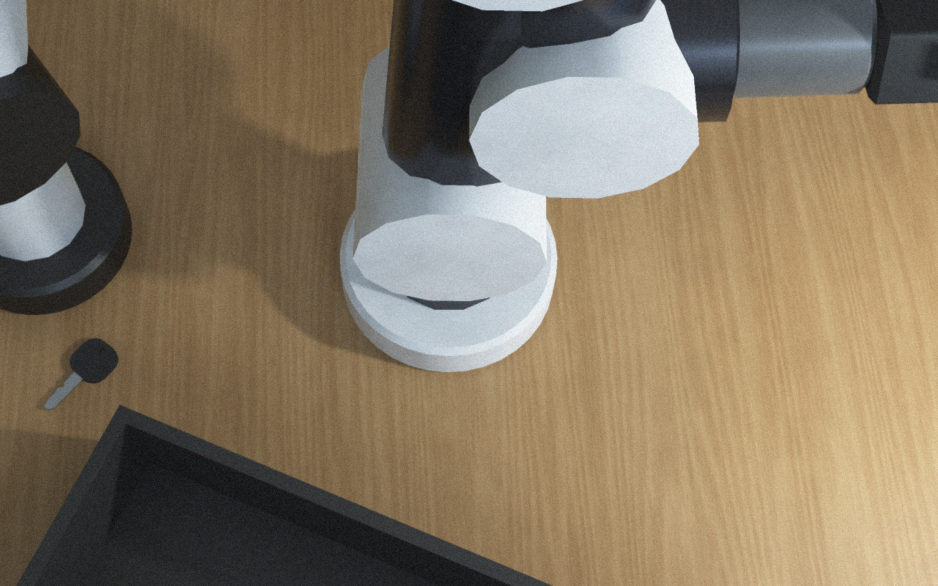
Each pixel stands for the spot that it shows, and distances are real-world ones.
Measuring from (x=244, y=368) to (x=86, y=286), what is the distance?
116 millimetres

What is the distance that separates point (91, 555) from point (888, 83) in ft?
1.713

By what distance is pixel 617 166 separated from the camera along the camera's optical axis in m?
0.643

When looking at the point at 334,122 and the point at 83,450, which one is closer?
the point at 83,450

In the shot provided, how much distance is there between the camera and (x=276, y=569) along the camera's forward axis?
798 mm

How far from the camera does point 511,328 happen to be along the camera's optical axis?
0.837m

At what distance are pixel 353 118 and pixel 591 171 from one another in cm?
33.4

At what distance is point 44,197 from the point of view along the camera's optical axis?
2.617ft

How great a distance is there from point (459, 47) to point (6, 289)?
1.305ft

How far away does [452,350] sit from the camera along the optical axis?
32.69 inches

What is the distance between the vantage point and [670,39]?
1.970 feet

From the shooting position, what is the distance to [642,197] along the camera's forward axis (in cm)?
92.1

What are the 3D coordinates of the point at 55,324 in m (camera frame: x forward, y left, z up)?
(0.866, 0.272, -0.021)

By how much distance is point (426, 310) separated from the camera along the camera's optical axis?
0.840 m

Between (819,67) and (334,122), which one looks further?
(334,122)

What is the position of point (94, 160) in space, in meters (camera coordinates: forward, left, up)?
(0.882, 0.251, 0.089)

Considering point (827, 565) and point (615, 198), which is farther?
point (615, 198)
